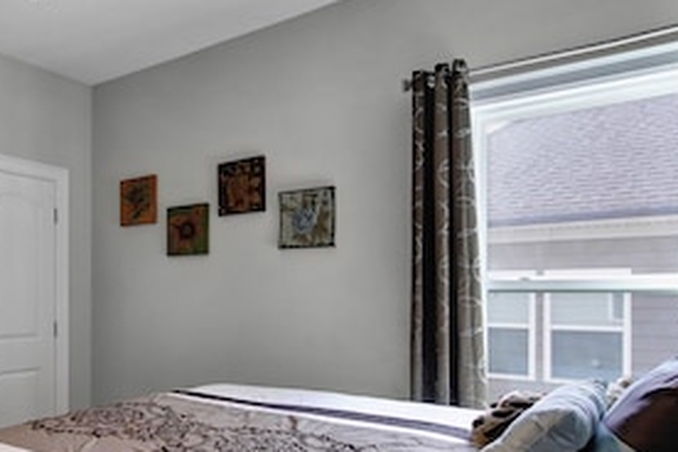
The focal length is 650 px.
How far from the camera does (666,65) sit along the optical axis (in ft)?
9.13

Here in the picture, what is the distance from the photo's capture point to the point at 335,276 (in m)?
3.23

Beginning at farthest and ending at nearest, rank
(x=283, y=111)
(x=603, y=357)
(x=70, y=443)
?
(x=283, y=111)
(x=603, y=357)
(x=70, y=443)

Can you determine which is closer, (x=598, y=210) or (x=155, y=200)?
(x=598, y=210)

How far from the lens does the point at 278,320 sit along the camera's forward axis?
11.0ft

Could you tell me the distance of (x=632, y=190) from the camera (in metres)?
2.86

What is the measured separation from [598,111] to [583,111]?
0.05 metres

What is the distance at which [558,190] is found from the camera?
2988 mm

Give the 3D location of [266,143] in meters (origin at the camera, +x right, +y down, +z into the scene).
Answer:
(-0.40, -0.42, 3.47)

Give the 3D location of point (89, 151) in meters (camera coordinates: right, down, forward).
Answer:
(-1.62, -0.49, 4.05)

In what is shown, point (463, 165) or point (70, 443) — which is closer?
point (70, 443)

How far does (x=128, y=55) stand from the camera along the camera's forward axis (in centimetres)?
372

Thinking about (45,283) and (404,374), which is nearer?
(404,374)

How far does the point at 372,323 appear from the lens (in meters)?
3.12

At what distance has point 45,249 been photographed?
12.0 ft

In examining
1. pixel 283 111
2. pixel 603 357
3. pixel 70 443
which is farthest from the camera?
pixel 283 111

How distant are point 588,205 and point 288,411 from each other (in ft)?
4.95

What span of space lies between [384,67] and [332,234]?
2.56 feet

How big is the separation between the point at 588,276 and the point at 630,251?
0.53 feet

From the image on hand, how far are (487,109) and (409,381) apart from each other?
1.21 m

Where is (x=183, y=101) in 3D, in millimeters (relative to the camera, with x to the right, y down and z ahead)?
(-917, -706, 3753)

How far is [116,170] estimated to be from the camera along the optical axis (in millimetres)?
3944

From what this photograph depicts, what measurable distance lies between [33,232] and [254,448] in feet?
8.54
